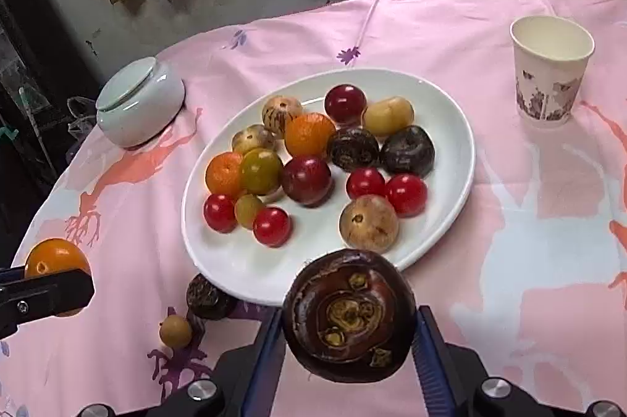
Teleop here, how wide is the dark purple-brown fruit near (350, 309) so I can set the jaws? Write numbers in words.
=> four centimetres
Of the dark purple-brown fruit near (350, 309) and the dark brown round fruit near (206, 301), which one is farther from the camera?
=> the dark brown round fruit
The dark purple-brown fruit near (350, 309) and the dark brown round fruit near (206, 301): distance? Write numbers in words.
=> twenty centimetres
